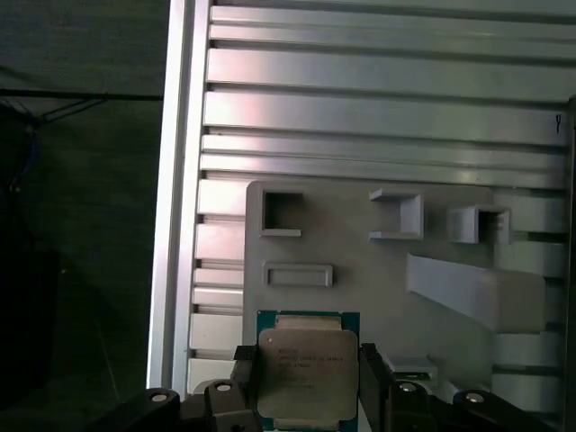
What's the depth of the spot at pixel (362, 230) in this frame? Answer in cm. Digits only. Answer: 31.1
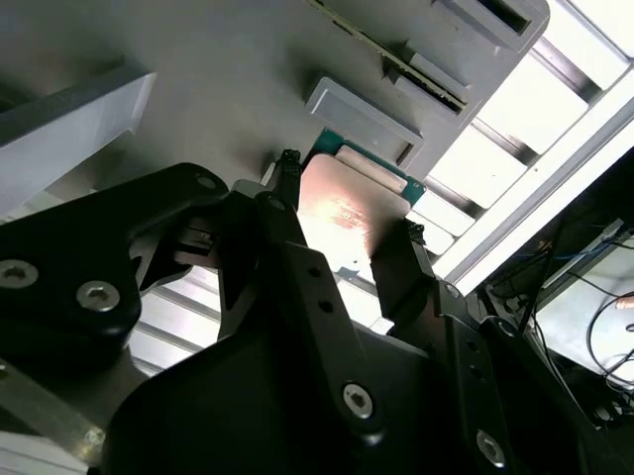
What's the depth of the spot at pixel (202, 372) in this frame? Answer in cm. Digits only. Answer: 6.3
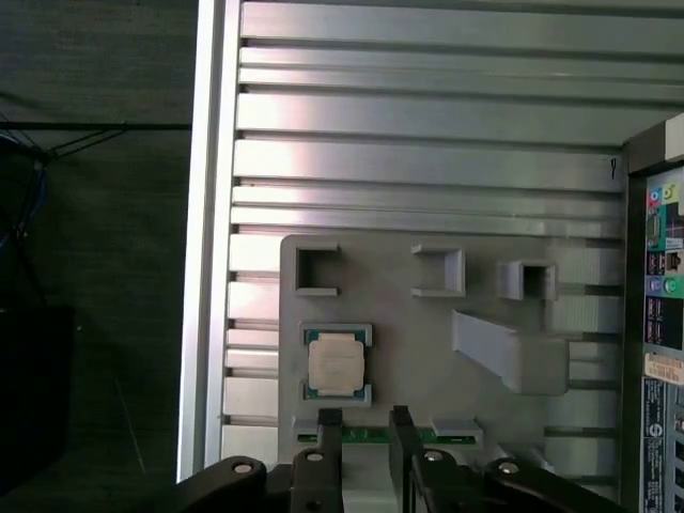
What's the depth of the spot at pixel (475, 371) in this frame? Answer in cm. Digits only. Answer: 34.5
